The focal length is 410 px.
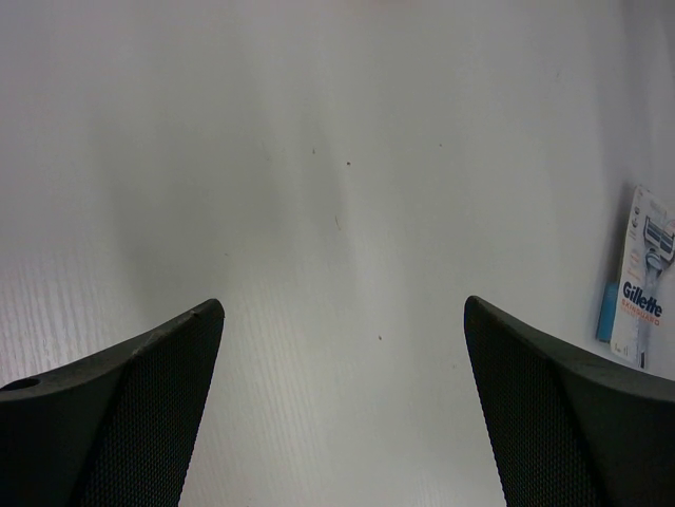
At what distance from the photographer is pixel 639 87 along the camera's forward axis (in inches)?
20.10

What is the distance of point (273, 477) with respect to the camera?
11.12 inches

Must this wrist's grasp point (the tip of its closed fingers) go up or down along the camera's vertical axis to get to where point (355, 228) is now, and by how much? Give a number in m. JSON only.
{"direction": "up", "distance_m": 0.039}

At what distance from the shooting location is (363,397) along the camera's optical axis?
317mm

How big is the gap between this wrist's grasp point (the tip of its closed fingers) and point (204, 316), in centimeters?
4.7

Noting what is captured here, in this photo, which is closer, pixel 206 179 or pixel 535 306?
pixel 206 179

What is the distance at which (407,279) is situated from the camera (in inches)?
13.32

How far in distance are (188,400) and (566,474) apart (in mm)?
95

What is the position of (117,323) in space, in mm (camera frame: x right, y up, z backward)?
(-133, -40, -241)

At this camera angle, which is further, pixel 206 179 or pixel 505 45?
pixel 505 45

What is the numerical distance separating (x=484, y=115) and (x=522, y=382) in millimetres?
339

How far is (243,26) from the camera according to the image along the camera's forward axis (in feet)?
0.92

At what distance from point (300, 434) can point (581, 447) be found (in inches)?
9.75

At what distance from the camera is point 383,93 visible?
1.089ft

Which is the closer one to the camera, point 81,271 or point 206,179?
point 81,271

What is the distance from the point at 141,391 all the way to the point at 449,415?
31.8cm

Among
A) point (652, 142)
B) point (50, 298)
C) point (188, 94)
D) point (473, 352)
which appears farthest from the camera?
point (652, 142)

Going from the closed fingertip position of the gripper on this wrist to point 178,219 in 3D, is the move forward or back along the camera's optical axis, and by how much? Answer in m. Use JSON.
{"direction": "forward", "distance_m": 0.109}

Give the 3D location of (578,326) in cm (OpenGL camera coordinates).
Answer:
(25.3, -7.7, -44.1)

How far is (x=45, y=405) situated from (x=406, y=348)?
11.62 inches

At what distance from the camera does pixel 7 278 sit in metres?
0.22

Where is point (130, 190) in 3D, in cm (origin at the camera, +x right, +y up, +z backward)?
(-12.8, 3.9, -24.6)

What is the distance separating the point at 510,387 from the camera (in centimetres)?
10.5

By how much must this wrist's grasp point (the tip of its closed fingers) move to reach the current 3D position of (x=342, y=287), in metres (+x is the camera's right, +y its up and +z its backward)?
(0.001, -0.006, -0.161)

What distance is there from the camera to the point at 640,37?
51.5cm

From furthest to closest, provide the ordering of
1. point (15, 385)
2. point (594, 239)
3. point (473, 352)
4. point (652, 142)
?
point (652, 142) → point (594, 239) → point (473, 352) → point (15, 385)

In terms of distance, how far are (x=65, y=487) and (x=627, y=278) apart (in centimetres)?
52.5
